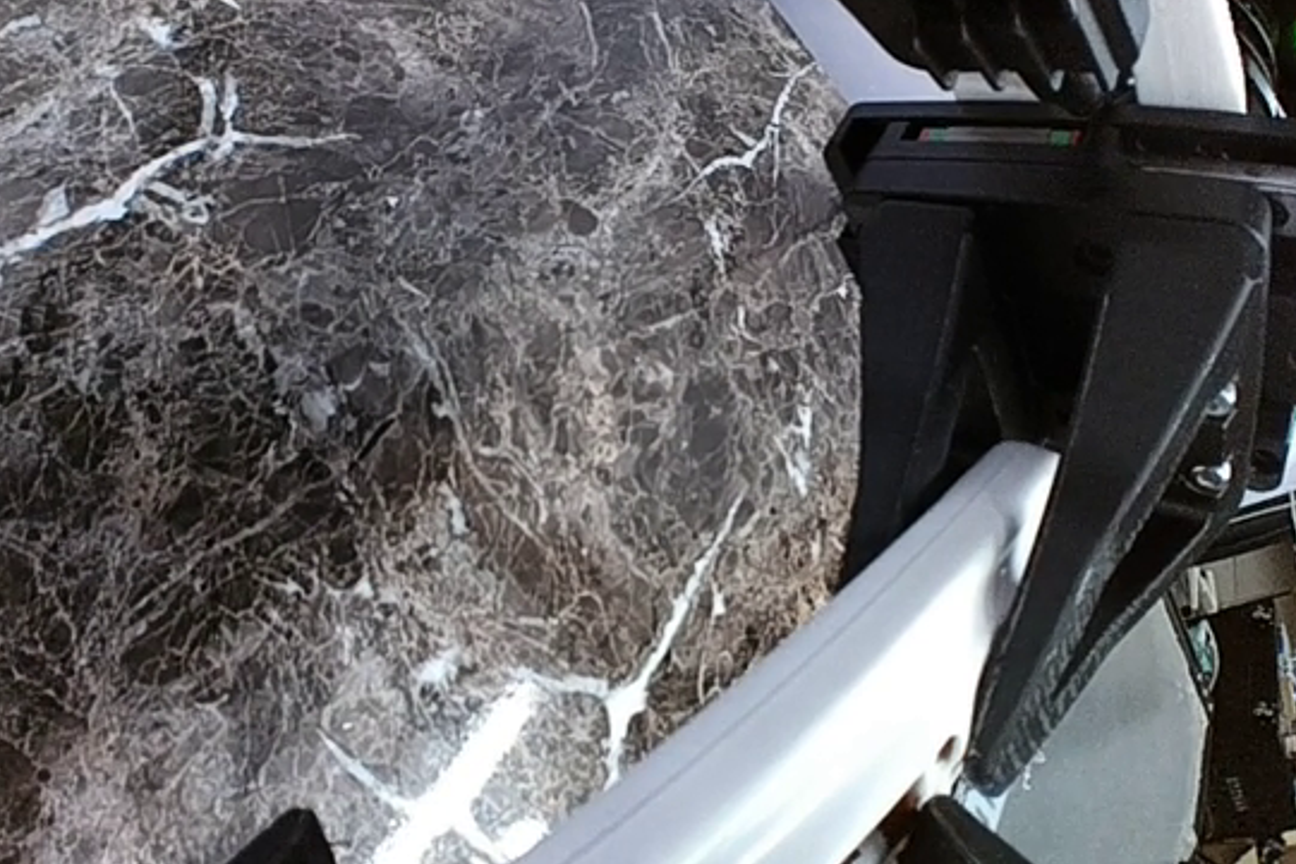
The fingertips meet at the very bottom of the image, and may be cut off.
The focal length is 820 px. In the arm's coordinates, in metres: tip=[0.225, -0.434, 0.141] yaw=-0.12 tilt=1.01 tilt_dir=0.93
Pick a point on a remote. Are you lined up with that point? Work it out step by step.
Remote: pixel (815, 726)
Spot straight below the gripper: (622, 852)
Offset right in the image: about 0.000 m
Offset up in the image: about 0.014 m
Image right, in the arm's axes = (cos(yaw), sin(yaw)) = (cos(-0.12), sin(-0.12)) = (0.993, -0.120)
Image up, in the arm's axes = (-sin(yaw), cos(yaw)) = (0.120, 0.993)
Move = offset right * image right + offset up * image up = 0.000 * (0.993, -0.120) + 0.014 * (0.120, 0.993) = (0.002, 0.014) m
Target = tip + move = (0.225, -0.434) + (0.002, 0.014) = (0.227, -0.420) m
Length of the move = sqrt(0.002^2 + 0.014^2) = 0.014 m
Lined up (within 0.02 m)? 0.014 < 0.02, so yes
